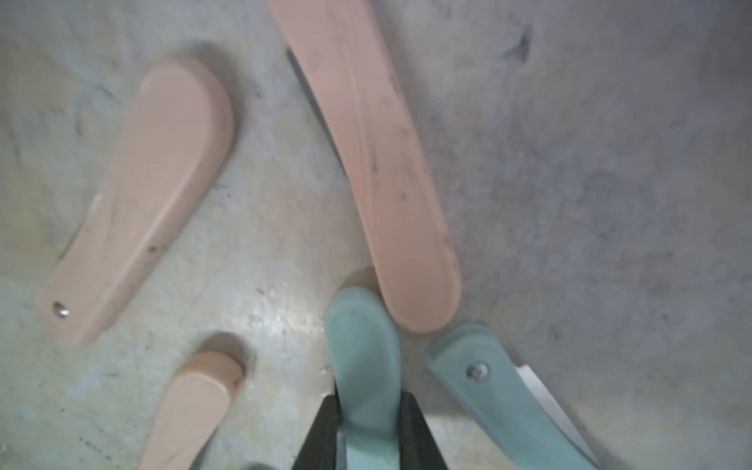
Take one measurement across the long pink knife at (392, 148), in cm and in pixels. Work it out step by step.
True span: about 2.0 cm
Opposite edges: (343, 168), (419, 138)
Span in pixels = sqrt((419 - 343)^2 + (168 - 138)^2) = 82 px
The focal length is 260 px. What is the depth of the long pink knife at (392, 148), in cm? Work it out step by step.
Distance from the camera = focal length * true span / span in pixels = 260 * 2.0 / 82 = 6.3 cm
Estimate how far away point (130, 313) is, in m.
0.095
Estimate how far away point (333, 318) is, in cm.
7.8
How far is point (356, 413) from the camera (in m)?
0.082
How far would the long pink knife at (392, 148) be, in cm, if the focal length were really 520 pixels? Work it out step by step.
Distance from the camera = focal length * true span / span in pixels = 520 * 2.0 / 82 = 12.7 cm
